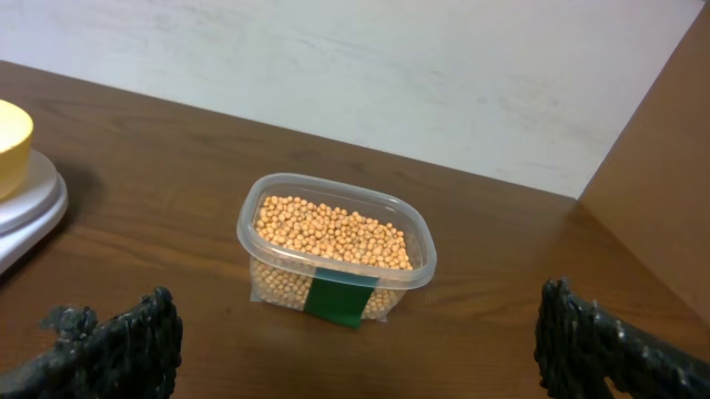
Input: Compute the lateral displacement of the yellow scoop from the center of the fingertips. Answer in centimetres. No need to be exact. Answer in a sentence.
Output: The TCP must translate sideways to align with the yellow scoop, by 26 cm left.
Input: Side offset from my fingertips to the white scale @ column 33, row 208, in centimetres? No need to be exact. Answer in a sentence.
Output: The lateral move that lines the hand up with the white scale is 23 cm left.
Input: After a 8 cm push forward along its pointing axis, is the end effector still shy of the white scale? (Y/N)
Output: Y
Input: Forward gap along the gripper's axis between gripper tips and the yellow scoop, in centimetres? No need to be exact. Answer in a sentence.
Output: To be level with the yellow scoop, the gripper must still advance 20 cm.
